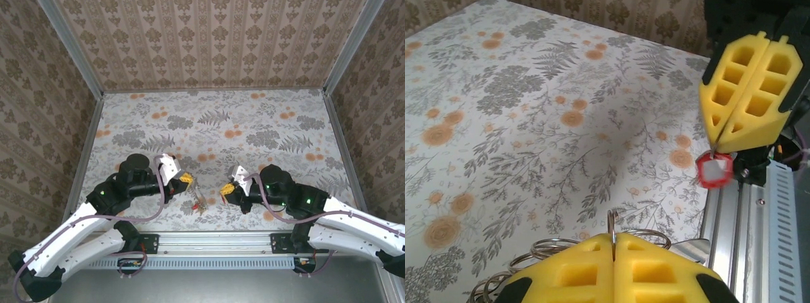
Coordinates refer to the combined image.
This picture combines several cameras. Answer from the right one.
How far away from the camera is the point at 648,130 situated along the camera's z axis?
476 millimetres

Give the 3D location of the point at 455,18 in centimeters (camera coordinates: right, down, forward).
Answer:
(-39.0, -34.3, 66.9)

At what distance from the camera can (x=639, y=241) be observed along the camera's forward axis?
0.08m

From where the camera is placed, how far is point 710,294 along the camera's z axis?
5.6 cm

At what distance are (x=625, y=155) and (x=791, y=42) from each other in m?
0.32

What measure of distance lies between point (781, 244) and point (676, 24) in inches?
22.37

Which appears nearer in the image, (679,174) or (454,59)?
(679,174)

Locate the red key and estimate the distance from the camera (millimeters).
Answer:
(713, 169), 160 millimeters

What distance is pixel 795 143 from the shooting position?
1.587ft

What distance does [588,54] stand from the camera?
61.5cm

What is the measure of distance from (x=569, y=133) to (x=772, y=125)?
352 mm

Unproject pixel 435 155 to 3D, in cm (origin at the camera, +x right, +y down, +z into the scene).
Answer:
(-26.3, 0.7, 40.2)

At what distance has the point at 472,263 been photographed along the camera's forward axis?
31.2 centimetres

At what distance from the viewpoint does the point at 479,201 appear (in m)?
0.36

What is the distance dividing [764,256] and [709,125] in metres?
0.29

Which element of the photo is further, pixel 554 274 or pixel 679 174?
pixel 679 174

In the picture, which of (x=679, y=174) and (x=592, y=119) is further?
(x=592, y=119)

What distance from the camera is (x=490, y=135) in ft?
1.43
